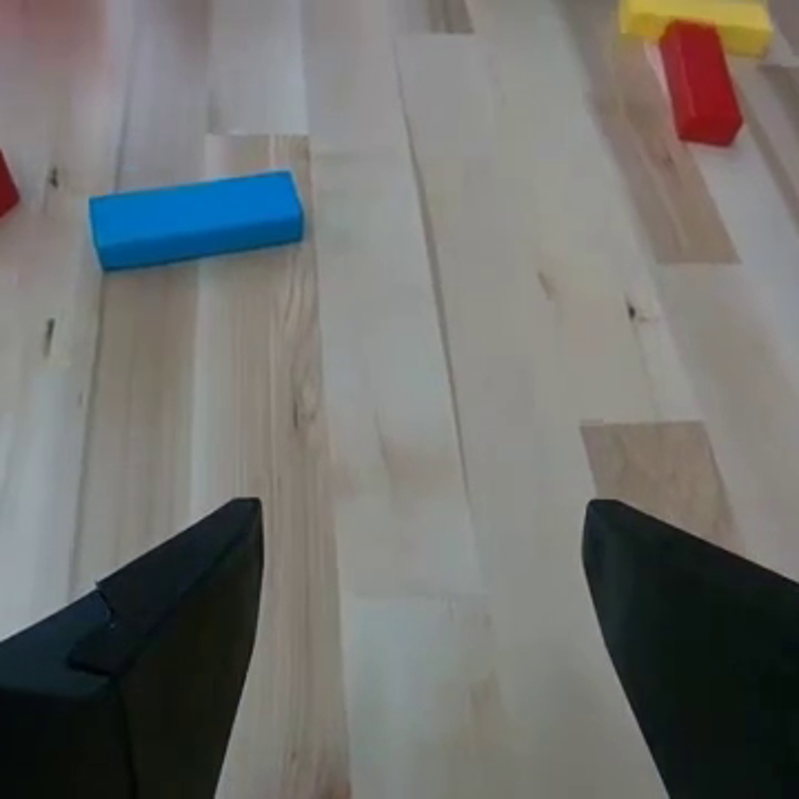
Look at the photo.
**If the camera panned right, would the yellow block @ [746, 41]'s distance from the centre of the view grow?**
no

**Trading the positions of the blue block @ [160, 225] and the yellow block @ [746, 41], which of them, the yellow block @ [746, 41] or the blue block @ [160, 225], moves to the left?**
the yellow block

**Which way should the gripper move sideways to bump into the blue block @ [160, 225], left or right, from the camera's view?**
left

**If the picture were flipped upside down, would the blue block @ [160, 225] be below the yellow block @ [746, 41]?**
no

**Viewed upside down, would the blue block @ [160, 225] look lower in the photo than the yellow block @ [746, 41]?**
no

